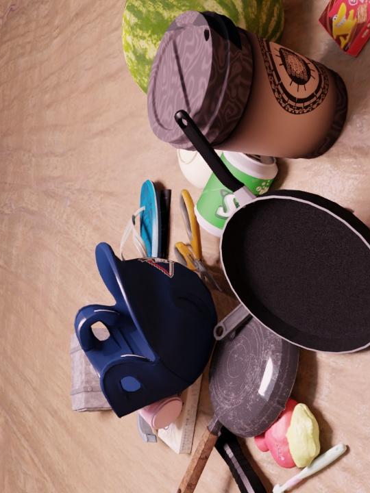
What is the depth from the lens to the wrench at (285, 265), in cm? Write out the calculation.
Edge pixels: (295, 200), (295, 343)
True span across the line of sight ≈ 19.8 cm
Apparent span = 343 - 200 = 143 px
Focal length ≈ 630 px
Depth = focal length * true span / apparent span = 630 * 19.8 / 143 = 87.2 cm
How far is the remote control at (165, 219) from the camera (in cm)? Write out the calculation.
Edge pixels: (165, 188), (165, 258)
True span across the line of sight ≈ 13.8 cm
Apparent span = 258 - 188 = 70 px
Depth = focal length * true span / apparent span = 630 * 13.8 / 70 = 124.2 cm
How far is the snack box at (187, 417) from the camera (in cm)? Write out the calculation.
Edge pixels: (199, 377), (188, 454)
True span across the line of sight ≈ 13.7 cm
Apparent span = sqrt((199 - 188)^2 + (454 - 377)^2) = 78 px
Depth = focal length * true span / apparent span = 630 * 13.7 / 78 = 110.7 cm
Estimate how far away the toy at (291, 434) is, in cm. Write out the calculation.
Edge pixels: (305, 404), (263, 451)
True span across the line of sight ≈ 8.6 cm
Apparent span = sqrt((305 - 263)^2 + (451 - 404)^2) = 63 px
Depth = focal length * true span / apparent span = 630 * 8.6 / 63 = 86.0 cm
